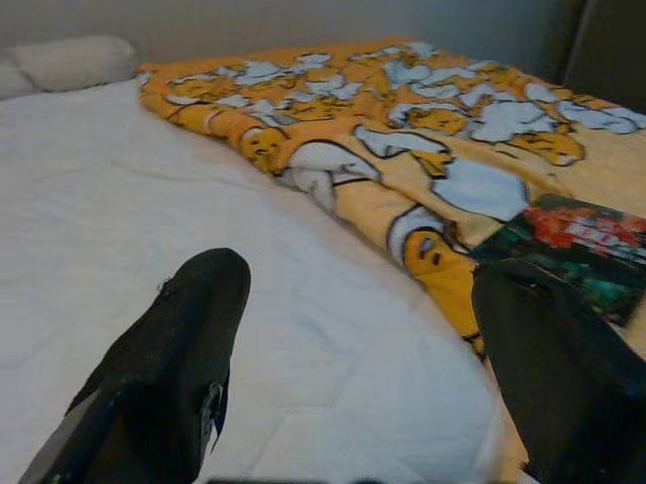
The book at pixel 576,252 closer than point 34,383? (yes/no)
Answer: no
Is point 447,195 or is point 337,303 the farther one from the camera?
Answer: Point 447,195 is the more distant one.
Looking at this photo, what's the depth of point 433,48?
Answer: It's roughly 1.148 m from the lens.
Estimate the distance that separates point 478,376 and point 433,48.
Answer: They're about 1.066 m apart.
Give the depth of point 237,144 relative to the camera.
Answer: Depth: 0.641 m.
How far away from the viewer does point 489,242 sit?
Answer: Somewhere near 0.408 m.
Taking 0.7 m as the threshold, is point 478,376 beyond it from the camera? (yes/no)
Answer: no
